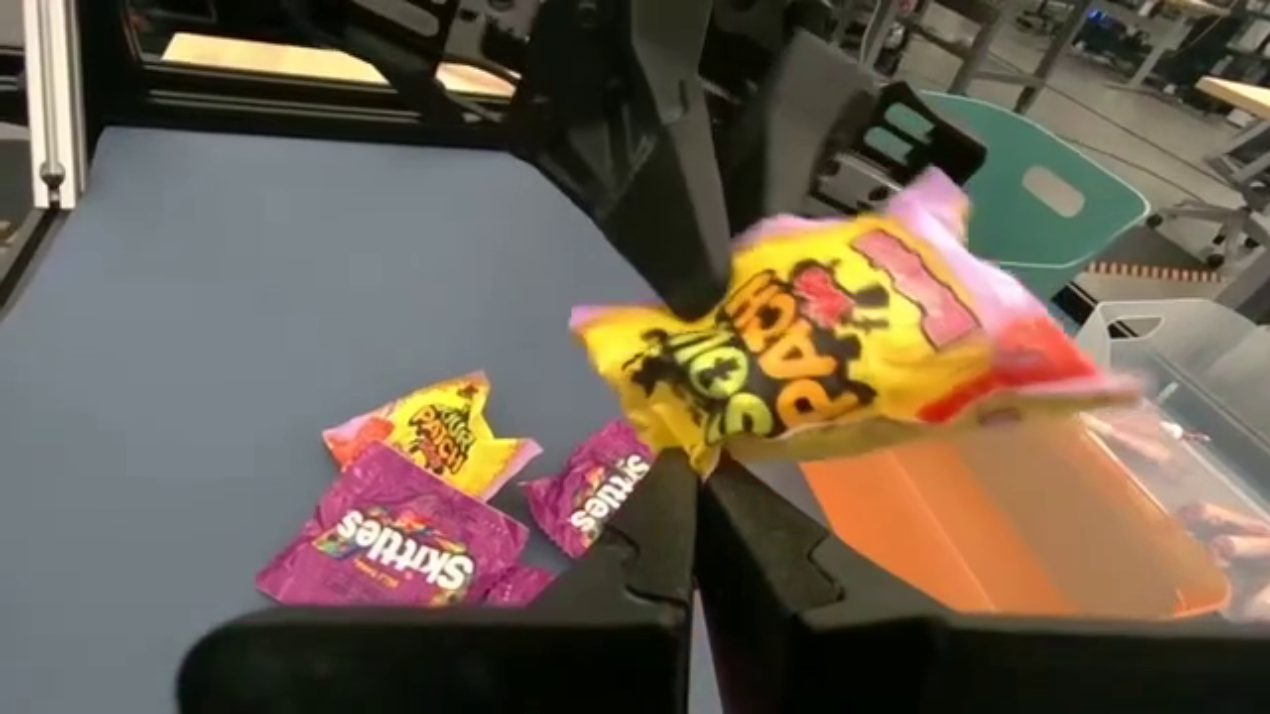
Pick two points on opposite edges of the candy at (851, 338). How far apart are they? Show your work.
Actual span ≈ 4.0 cm
Opposite edges: (829, 221), (872, 447)
Span in pixels = √((872 − 829)² + (447 − 221)²) = 230 px
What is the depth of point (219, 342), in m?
0.321
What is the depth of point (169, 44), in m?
0.536
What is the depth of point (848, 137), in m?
0.166
